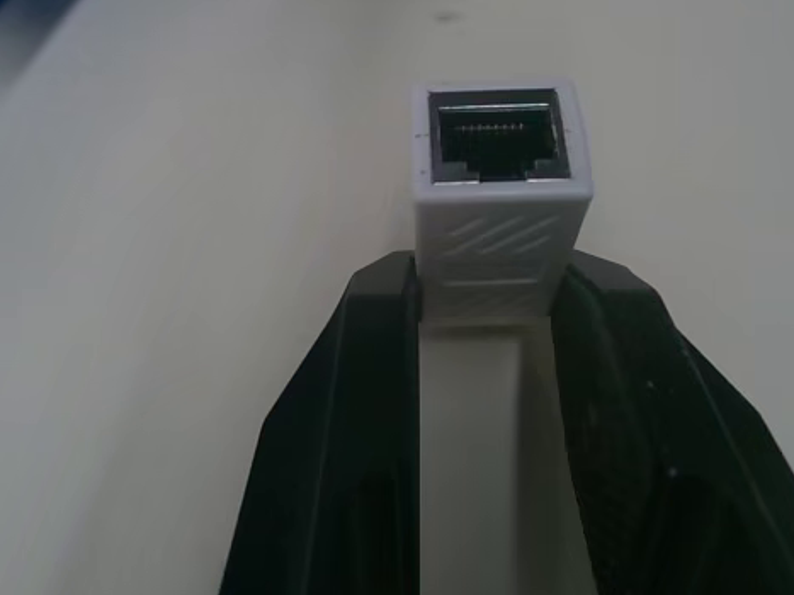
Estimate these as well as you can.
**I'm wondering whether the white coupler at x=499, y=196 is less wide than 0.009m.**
nope

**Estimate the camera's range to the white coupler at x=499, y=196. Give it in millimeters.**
Approximately 78mm.

